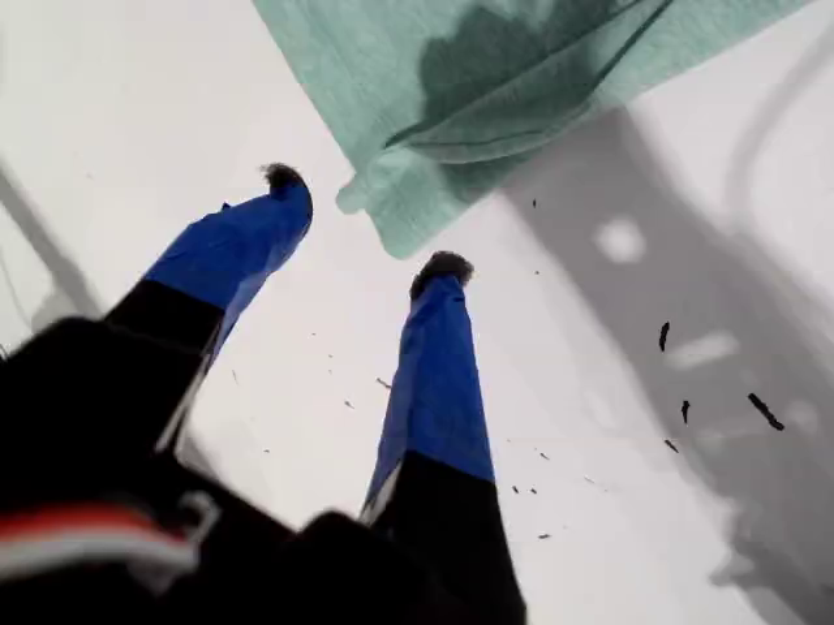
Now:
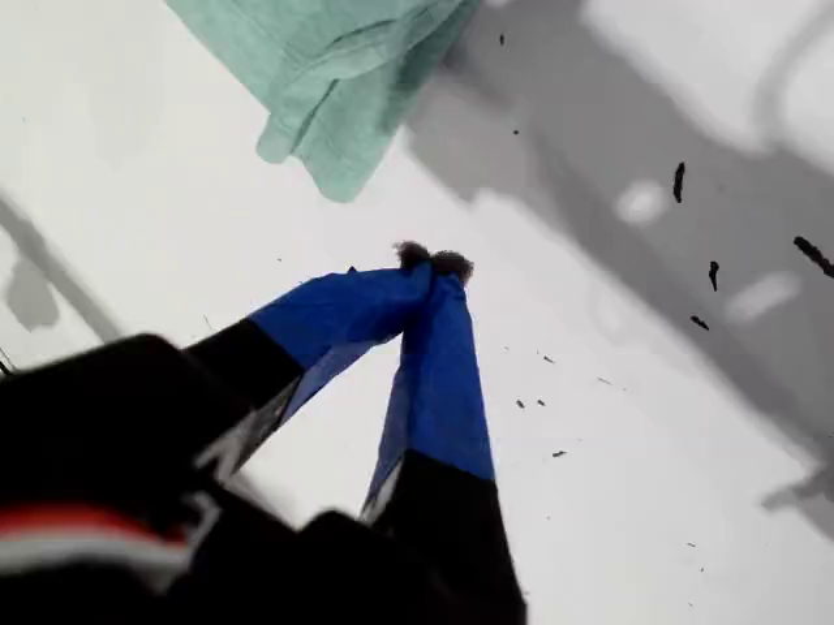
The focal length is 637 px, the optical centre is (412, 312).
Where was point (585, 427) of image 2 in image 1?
[569, 516]
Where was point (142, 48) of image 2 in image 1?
[225, 147]
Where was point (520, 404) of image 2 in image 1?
[515, 489]
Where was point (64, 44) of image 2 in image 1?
[148, 127]
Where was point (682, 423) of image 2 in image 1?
[651, 525]
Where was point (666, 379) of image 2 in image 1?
[642, 487]
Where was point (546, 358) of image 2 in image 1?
[542, 455]
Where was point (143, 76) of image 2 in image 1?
[220, 168]
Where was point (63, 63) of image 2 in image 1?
[143, 141]
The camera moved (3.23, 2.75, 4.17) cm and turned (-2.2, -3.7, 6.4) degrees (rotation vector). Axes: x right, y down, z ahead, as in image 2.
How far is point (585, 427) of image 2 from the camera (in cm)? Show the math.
In image 1: (569, 516)
Lens distortion: small
Without the rotation = (569, 516) rotated by (2.2, 3.7, -6.4) degrees = (632, 472)
Shift in x = 632 - 585 = 47 px
Pixels from centre = 632 - 412 = 220 px
Depth = (focal length · move right - pixels from centre · move ahead) / shift = (637 · 3.23 - 220 · 4.17) / 47 = (2057.51 - 917.4) / 47 = 1140.11 / 47 = 24.3 cm
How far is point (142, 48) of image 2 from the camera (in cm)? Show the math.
In image 1: (225, 147)
Lens distortion: small
Without the rotation = (225, 147) rotated by (2.2, 3.7, -6.4) degrees = (249, 143)
Shift in x = 249 - 142 = 107 px
Pixels from centre = 249 - 412 = -163 px
Depth = (focal length · move right - pixels from centre · move ahead) / shift = (637 · 3.23 - (-163) · 4.17) / 107 = (2057.51 - (-679.71)) / 107 = 2737.22 / 107 = 25.6 cm
